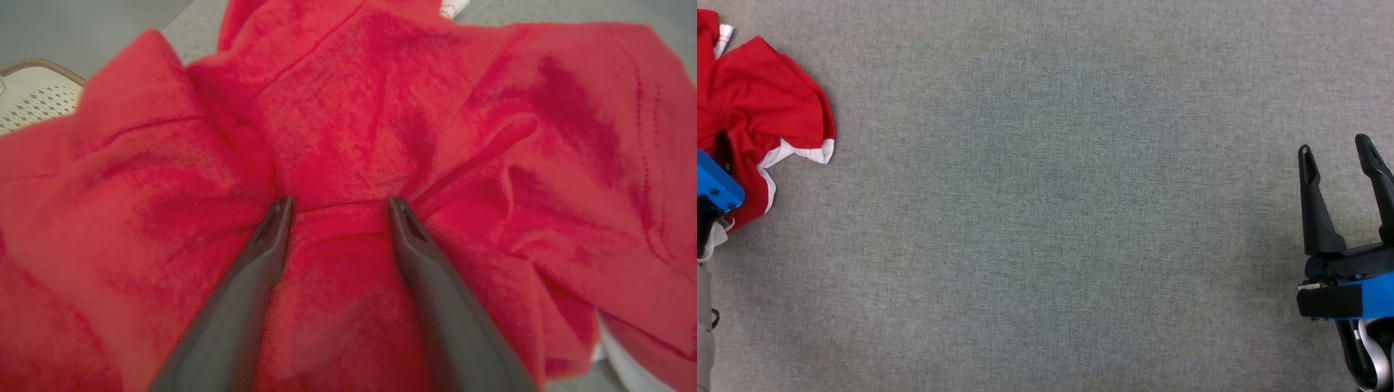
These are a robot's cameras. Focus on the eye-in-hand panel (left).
So how far away from us is the spot at pixel (201,32) in this picture? -> Maybe 13.6 centimeters.
